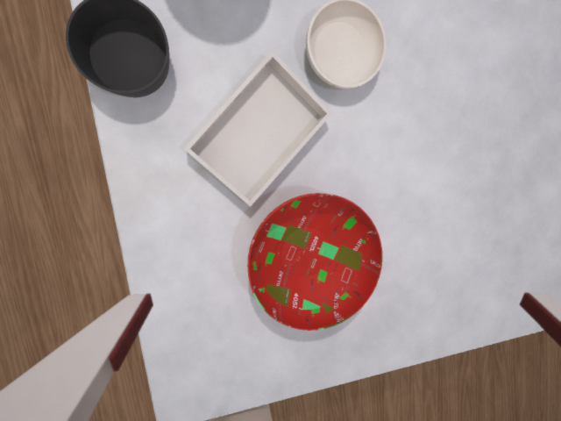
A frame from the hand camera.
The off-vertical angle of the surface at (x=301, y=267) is 90°.
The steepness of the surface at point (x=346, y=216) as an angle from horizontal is 45°.
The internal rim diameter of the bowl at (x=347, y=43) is 8.2 cm.
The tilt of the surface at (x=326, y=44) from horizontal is 0°.
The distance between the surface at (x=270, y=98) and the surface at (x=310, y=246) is 17.2 cm.
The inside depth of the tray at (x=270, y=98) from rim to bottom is 2.0 cm.
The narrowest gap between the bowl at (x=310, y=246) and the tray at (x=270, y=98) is 2.0 cm.
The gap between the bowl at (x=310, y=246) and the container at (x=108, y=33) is 15.9 cm.
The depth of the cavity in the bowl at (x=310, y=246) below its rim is 4.5 cm.
